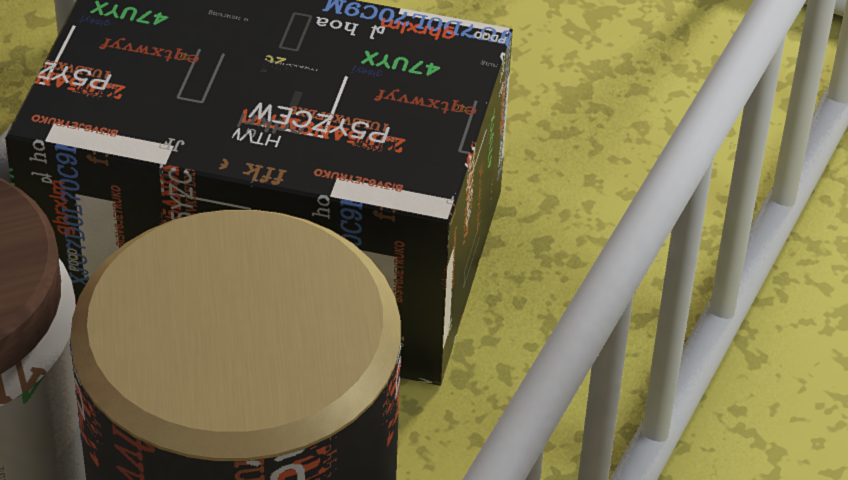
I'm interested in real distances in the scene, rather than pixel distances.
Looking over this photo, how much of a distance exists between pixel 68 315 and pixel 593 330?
13.0cm

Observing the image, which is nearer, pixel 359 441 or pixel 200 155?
pixel 359 441

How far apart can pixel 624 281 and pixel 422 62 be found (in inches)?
6.11

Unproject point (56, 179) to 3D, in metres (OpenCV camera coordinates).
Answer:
(-0.098, -0.016, 0.653)

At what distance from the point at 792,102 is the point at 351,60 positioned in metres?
0.124

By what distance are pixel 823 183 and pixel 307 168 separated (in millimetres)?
178

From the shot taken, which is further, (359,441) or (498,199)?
(498,199)

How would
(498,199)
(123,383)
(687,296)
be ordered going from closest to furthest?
(123,383)
(687,296)
(498,199)

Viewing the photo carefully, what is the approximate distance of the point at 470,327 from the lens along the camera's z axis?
69.2 cm

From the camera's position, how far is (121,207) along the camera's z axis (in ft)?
2.148

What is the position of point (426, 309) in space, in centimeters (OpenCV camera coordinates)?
(0.1, 1.9, 65.5)

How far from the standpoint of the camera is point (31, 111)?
25.66 inches

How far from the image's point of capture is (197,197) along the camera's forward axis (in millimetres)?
645

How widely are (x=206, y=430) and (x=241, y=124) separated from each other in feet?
0.477

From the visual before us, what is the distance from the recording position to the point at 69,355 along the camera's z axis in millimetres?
574

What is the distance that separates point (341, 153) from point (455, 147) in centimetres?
3.0

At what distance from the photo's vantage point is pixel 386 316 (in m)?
0.549

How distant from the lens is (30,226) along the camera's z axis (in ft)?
1.861

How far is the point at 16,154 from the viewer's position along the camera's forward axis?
65.0 cm

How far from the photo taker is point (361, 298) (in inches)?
21.70

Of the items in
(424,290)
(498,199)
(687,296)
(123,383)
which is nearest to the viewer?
(123,383)

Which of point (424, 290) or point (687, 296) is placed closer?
point (687, 296)

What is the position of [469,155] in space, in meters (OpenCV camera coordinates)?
(0.012, -0.022, 0.646)
